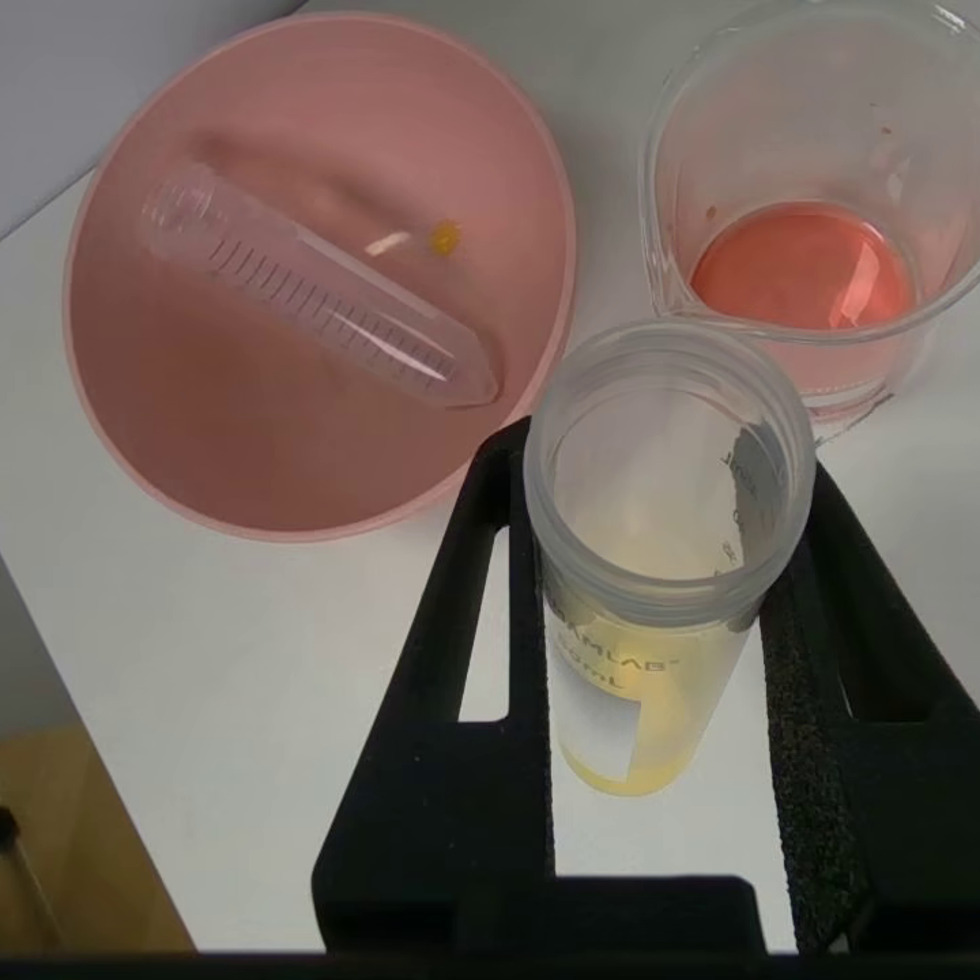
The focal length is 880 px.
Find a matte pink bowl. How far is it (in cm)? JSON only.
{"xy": [264, 437], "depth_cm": 28.8}
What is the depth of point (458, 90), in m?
0.25
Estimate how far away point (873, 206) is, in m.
0.28
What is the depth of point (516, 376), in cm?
28.2
